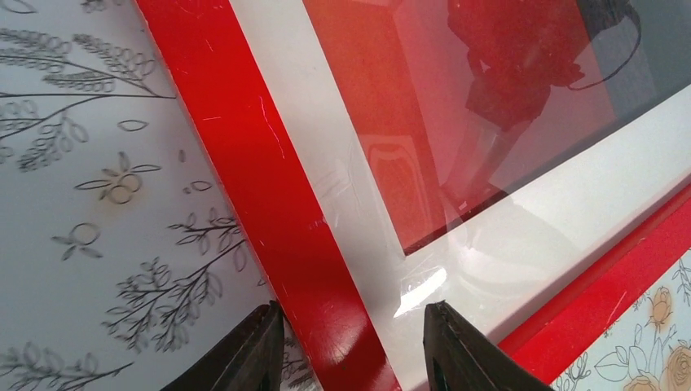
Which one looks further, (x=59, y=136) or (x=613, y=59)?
(x=613, y=59)

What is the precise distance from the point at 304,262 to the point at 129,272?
0.152ft

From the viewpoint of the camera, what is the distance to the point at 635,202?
0.645ft

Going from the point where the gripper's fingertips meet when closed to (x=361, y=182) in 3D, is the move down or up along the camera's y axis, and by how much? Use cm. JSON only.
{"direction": "up", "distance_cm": 3.9}

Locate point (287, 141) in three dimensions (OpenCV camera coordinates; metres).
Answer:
(-0.017, -0.015, 0.103)

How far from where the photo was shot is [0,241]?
0.273 feet

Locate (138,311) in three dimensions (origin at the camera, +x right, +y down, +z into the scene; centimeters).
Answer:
(-5.6, 3.1, 9.3)

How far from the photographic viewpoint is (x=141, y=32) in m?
0.096

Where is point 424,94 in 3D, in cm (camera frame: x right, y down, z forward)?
(3.1, -4.0, 14.1)

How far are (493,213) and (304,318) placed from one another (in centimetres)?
9.8

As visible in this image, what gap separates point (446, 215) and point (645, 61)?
0.572 feet

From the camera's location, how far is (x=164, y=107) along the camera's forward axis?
0.321 feet

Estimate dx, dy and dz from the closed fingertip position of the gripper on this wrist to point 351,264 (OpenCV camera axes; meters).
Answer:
(0.000, -0.011, 0.026)

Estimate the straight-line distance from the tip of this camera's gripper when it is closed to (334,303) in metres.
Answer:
0.012

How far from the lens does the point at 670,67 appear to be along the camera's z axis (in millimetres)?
211

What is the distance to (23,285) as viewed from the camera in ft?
0.277

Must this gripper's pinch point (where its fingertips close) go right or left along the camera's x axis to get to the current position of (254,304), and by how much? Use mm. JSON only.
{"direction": "left", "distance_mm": 29}

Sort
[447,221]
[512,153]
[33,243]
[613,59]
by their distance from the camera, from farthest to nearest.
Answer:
[613,59] → [512,153] → [447,221] → [33,243]

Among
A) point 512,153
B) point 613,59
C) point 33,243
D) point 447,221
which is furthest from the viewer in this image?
point 613,59

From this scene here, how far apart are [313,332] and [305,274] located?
0.017 metres

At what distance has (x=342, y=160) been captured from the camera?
12.2 cm

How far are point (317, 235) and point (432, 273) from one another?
5.5 centimetres

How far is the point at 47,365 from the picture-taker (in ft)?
0.281

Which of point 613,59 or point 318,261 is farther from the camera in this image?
point 613,59

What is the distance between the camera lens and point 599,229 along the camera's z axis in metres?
0.185

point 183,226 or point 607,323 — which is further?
point 607,323

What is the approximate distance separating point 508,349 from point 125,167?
15.4 cm
